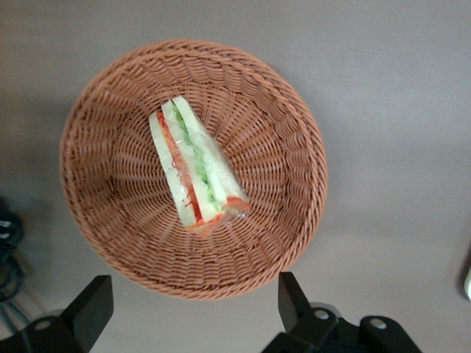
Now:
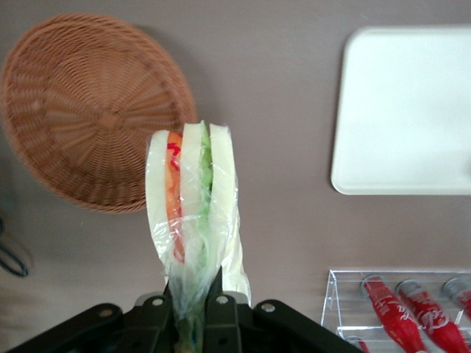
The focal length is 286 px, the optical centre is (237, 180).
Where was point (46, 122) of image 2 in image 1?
[113, 165]
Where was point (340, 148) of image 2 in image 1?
out of view
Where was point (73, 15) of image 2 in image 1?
[194, 42]
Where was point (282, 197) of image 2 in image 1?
[394, 296]
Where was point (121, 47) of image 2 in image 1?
[238, 87]
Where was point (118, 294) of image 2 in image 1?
out of view
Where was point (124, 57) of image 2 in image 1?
[235, 100]
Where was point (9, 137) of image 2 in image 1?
[66, 184]
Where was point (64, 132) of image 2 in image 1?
[132, 181]
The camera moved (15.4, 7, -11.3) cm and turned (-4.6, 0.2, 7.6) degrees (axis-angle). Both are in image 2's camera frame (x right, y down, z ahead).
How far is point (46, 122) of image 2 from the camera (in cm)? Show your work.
Same point in image 1: (113, 165)
Lens distortion: small
Corrected for the turn = (113, 165) rotated by (4.6, -0.2, -7.6) degrees = (109, 159)
Parallax in x = 109 - 46 = 63 px
Pixels from centre = 109 - 237 = -128 px
Depth = (focal length * move right - pixels from centre * move ahead) / parallax = (286 * 15.4 - (-128) * (-11.3)) / 63 = (4404.4 - 1446.4) / 63 = 2958 / 63 = 47.0 cm
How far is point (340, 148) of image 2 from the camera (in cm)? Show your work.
Same point in image 1: out of view, so can't triangulate
Estimated depth ≈ 48.8 cm
